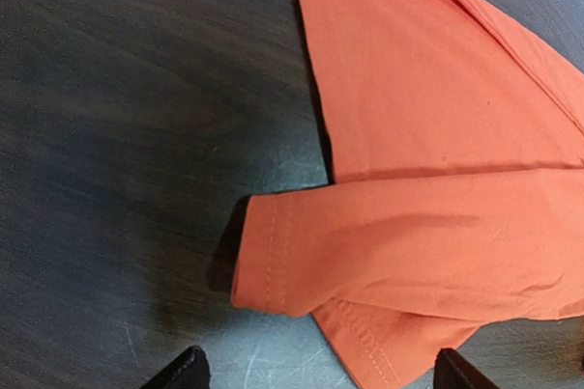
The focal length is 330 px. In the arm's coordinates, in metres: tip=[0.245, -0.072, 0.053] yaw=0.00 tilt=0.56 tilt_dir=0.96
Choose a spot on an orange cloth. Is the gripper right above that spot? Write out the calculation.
Orange cloth: at (467, 216)
Going straight down, the gripper lands at: (282, 319)
Offset right in the picture ≈ 0.107 m
Offset up in the picture ≈ 0.046 m
Picture right, in the arm's axes = (cos(yaw), sin(yaw)) = (cos(0.00), sin(0.00)) = (1.000, 0.000)
Picture up, in the arm's axes = (-sin(yaw), cos(yaw)) = (0.000, 1.000)
Move = offset right × picture right + offset up × picture up = 0.107 × (1.000, 0.000) + 0.046 × (0.000, 1.000) = (0.107, 0.046) m
Goal = tip + move = (0.245, -0.072) + (0.107, 0.046) = (0.352, -0.026) m
Length of the move = √(0.107² + 0.046²) = 0.116 m
Lined up (within 0.02 m)? 0.116 ≥ 0.02, so no
